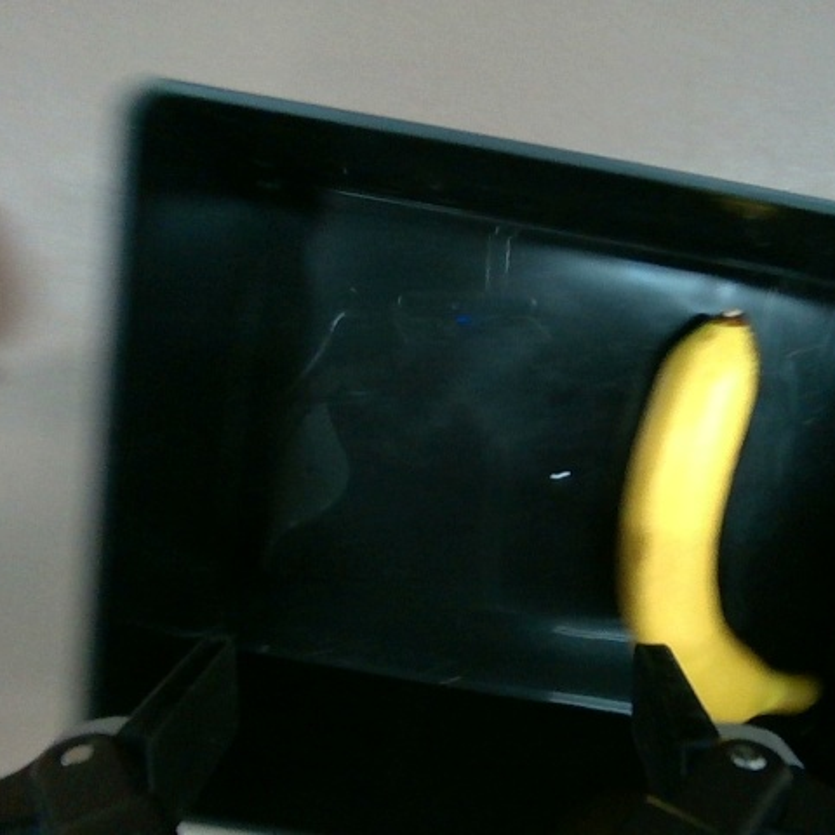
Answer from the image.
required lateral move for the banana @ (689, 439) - right
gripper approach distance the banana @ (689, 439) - 10.7 cm
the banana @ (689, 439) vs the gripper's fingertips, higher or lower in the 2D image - higher
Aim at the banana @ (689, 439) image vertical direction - up
